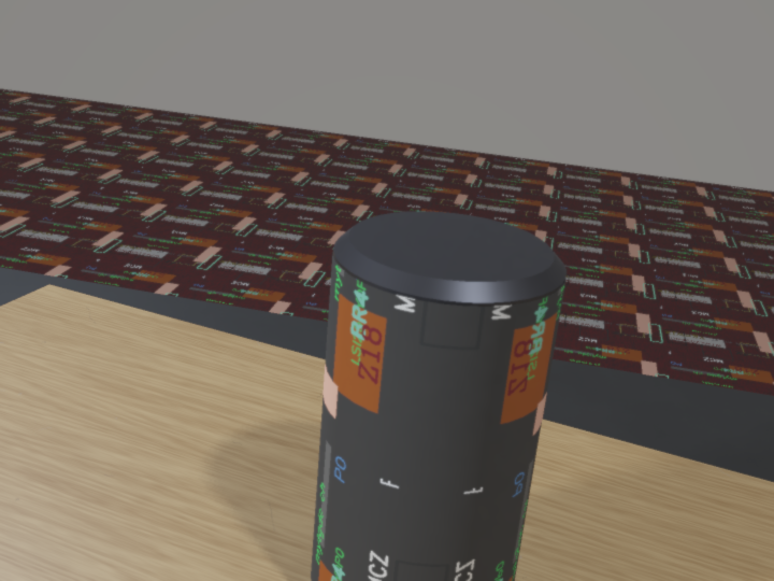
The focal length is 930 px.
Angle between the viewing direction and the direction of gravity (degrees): 68
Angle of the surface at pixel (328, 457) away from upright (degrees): 0
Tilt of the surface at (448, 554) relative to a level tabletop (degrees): 90
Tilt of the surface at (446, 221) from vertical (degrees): 90
